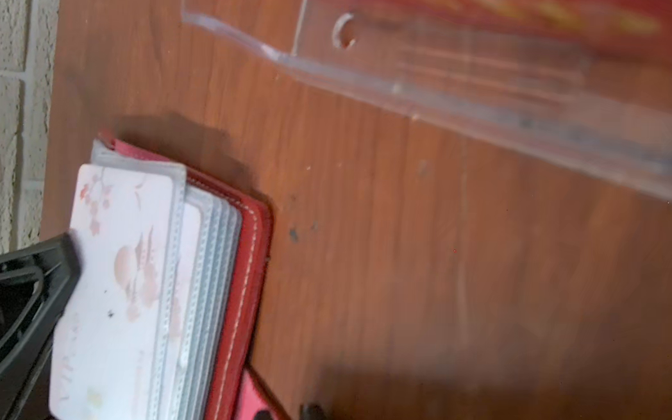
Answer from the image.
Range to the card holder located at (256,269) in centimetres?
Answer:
11.5
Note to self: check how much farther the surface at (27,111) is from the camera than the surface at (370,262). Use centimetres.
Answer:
34.9
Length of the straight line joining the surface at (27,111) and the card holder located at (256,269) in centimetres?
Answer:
46.9
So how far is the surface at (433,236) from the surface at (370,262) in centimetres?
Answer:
1.6
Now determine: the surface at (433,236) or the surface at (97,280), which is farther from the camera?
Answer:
surface at (97,280)
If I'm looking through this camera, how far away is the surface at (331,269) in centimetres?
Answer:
9.7
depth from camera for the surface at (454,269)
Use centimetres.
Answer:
7.6
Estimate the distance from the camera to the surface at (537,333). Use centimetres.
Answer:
6.6
